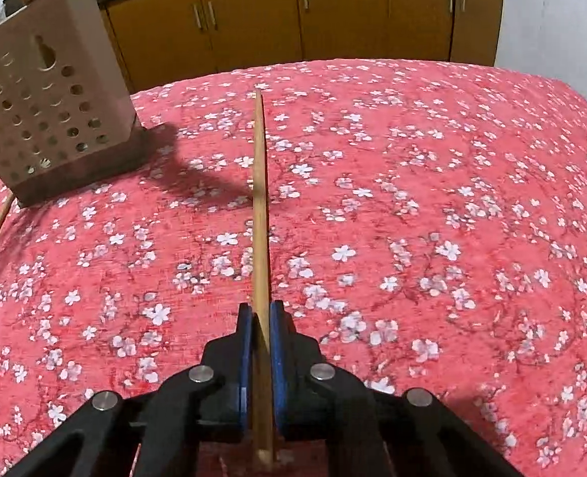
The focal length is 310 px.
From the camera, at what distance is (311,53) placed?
1198mm

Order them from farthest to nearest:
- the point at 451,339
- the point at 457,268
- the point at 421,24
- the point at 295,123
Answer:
the point at 421,24, the point at 295,123, the point at 457,268, the point at 451,339

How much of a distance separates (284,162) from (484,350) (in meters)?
0.15

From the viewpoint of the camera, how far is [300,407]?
0.232ft

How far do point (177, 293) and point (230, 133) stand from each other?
131 millimetres

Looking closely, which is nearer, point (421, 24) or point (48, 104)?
point (48, 104)

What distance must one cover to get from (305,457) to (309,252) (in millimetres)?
92

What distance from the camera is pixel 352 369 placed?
11.4 cm

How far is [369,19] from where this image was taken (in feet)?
3.60

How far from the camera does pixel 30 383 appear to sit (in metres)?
0.10

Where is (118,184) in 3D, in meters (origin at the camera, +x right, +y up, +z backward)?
(-0.122, 0.038, -0.192)

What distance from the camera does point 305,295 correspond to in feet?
0.45

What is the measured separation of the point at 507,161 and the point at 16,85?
34.1 cm

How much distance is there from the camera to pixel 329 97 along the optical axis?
0.805 feet

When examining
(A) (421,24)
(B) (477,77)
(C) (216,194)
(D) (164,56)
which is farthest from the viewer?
(A) (421,24)

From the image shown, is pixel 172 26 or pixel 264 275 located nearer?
pixel 264 275

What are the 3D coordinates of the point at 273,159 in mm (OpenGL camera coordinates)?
(-12, 50, -196)

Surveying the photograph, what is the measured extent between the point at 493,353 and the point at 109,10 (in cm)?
140.6

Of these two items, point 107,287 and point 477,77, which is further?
point 477,77

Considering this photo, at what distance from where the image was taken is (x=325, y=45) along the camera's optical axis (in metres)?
1.18

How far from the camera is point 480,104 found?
9.62 inches

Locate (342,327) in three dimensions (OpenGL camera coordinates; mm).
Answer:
(21, -37, -126)

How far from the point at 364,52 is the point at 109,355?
4.900 ft
